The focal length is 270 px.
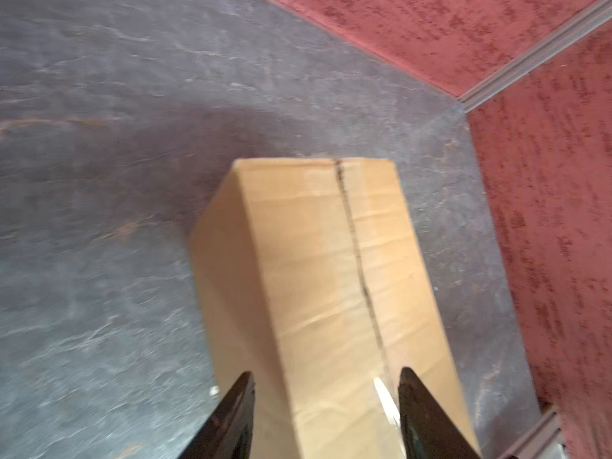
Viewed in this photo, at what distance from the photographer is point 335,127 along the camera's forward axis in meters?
0.429

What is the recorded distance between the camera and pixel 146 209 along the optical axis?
0.272m

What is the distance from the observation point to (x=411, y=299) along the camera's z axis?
7.36 inches

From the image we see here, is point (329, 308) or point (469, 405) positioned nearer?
point (329, 308)

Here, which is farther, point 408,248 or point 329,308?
point 408,248

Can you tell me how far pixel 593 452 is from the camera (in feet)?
1.635

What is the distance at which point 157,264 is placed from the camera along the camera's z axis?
0.870 ft

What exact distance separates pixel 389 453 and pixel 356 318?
71mm

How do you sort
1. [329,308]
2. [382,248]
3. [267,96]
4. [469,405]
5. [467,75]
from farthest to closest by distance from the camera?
[467,75] → [469,405] → [267,96] → [382,248] → [329,308]

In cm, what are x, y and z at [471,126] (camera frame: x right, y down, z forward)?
(47.1, -27.3, 73.1)

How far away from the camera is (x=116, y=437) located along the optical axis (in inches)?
8.75

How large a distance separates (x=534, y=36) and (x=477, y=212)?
0.378 m

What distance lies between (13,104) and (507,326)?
78.9 cm

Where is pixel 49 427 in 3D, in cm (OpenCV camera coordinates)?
(-18.2, 13.3, 20.8)

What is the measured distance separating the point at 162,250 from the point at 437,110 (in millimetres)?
628

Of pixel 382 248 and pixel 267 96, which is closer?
pixel 382 248

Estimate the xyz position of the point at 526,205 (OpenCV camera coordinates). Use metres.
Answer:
(0.533, -0.053, 0.609)

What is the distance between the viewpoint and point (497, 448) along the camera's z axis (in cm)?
43.3

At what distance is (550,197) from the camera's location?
569 mm

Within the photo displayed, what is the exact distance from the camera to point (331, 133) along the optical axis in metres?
0.423

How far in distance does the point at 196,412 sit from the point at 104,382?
77 mm

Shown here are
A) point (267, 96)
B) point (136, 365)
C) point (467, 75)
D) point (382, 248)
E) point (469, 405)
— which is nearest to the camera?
point (382, 248)

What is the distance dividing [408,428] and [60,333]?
0.261 m
